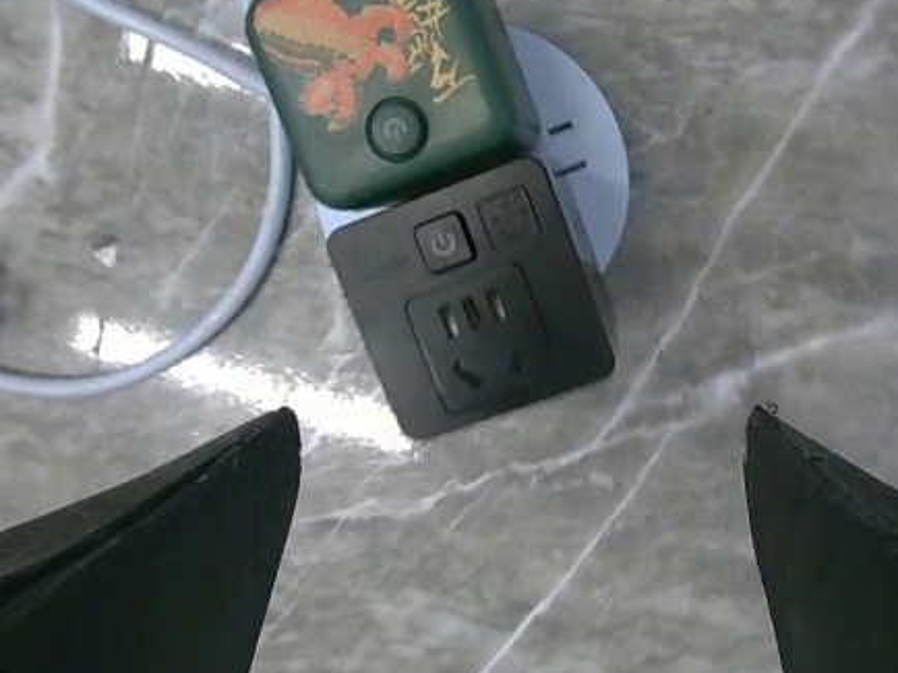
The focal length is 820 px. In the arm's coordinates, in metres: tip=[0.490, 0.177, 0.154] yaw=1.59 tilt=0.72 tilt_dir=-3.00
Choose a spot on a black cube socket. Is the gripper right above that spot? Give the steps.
Black cube socket: pixel (472, 290)
Where the gripper would land: (550, 369)
Gap right in the image: about -0.019 m
Gap up in the image: about 0.019 m
Image right, in the arm's axes = (cos(yaw), sin(yaw)) = (cos(1.59), sin(1.59)) = (-0.019, 1.000)
Image up, in the arm's axes = (-sin(yaw), cos(yaw)) = (-1.000, -0.019)
Move = gap right * image right + gap up * image up = -0.019 * (-0.019, 1.000) + 0.019 * (-1.000, -0.019) = (-0.019, -0.019) m
New position = tip + move = (0.490, 0.177) + (-0.019, -0.019) = (0.471, 0.158) m
Distance to move = sqrt((-0.019)^2 + (-0.019)^2) = 0.027 m
Lined up (within 0.02 m)? 0.027 >= 0.02, so no
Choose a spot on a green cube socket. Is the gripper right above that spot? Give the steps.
Green cube socket: pixel (385, 54)
Where the gripper would land: (550, 369)
Gap right in the image: about -0.040 m
Gap up in the image: about 0.076 m
Image right, in the arm's axes = (cos(yaw), sin(yaw)) = (cos(1.59), sin(1.59)) = (-0.019, 1.000)
Image up, in the arm's axes = (-sin(yaw), cos(yaw)) = (-1.000, -0.019)
Move = gap right * image right + gap up * image up = -0.040 * (-0.019, 1.000) + 0.076 * (-1.000, -0.019) = (-0.075, -0.041) m
New position = tip + move = (0.490, 0.177) + (-0.075, -0.041) = (0.415, 0.136) m
Distance to move = sqrt((-0.075)^2 + (-0.041)^2) = 0.085 m
Lined up (within 0.02 m)? 0.085 >= 0.02, so no
